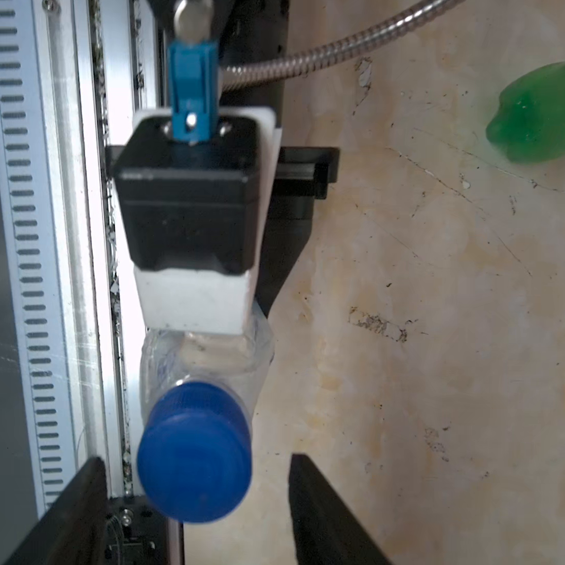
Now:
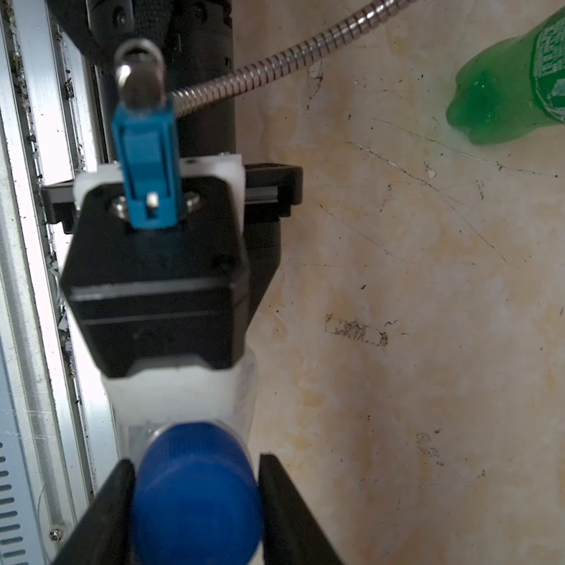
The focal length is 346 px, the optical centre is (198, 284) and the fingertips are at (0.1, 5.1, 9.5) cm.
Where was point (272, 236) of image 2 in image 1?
[303, 209]
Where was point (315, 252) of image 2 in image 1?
[346, 248]
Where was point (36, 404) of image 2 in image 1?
[85, 354]
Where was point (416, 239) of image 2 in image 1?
[444, 245]
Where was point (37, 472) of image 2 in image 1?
[80, 414]
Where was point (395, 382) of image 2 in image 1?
[410, 377]
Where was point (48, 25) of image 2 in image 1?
[128, 23]
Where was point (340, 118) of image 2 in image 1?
[383, 126]
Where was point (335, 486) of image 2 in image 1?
[342, 465]
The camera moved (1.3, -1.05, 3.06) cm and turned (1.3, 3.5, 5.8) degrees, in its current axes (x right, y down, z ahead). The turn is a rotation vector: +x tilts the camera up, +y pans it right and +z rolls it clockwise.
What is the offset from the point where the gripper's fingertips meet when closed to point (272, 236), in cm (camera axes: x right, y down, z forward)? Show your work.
In image 1: (303, 209)
Lens distortion: small, but non-square pixels can throw off triangulation
Depth by eye ≈ 14.2 cm
Right of the camera ≈ 3.0 cm
Down from the camera ≈ -1.8 cm
Offset = (right, down, depth) - fingertips = (3.0, -1.8, 14.2) - (0.1, 5.1, 9.5) = (2.9, -6.9, 4.7) cm
Would the fingertips close on that exact spot? no
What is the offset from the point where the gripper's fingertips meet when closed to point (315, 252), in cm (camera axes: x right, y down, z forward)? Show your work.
In image 1: (346, 248)
Lens distortion: small
Without the rotation = (346, 248) rotated by (-1.3, -3.5, -5.8) degrees = (317, 243)
Disparity in y = 243 - 252 = -9 px, too small to triangulate
Depth by eye ≈ 26.9 cm
Right of the camera ≈ 9.1 cm
Down from the camera ≈ -2.3 cm
Offset = (right, down, depth) - fingertips = (9.1, -2.3, 26.9) - (0.1, 5.1, 9.5) = (9.0, -7.4, 17.4) cm
Would the fingertips close on that exact spot? no
